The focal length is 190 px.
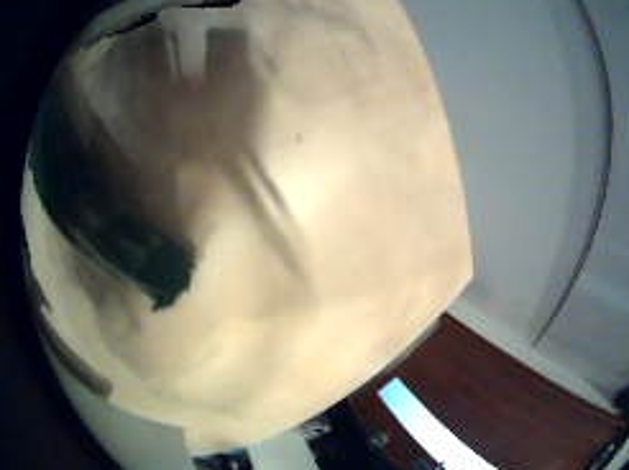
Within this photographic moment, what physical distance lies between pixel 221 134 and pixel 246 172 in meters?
0.02

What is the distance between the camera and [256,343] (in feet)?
0.35

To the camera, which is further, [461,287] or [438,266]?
[461,287]

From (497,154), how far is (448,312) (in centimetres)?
120.9

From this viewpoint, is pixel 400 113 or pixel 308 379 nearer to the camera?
pixel 400 113

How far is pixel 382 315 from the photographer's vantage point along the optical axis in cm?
13.1

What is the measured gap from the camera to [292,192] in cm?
8.5

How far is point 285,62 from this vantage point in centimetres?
6.4

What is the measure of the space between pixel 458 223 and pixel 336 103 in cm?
13.2

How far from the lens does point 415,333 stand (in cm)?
15.8

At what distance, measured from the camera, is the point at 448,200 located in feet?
0.38

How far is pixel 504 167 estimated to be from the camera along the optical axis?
36.0 centimetres

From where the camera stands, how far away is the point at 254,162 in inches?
3.02

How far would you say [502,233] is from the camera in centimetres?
49.6

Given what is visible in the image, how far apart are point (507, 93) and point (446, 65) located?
0.662 feet

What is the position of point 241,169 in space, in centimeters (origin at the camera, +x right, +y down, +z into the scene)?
(-3.1, -2.6, 7.6)

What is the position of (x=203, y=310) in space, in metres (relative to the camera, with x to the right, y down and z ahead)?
(-0.058, 0.038, 0.091)

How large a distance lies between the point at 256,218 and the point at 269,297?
42mm

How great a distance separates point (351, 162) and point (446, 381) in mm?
1499

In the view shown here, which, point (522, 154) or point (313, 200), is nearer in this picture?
point (313, 200)

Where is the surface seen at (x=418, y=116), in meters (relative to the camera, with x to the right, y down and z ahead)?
(0.057, -0.070, 0.088)

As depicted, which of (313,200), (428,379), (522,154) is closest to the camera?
(313,200)

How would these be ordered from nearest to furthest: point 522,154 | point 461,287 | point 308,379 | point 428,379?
point 308,379
point 461,287
point 522,154
point 428,379
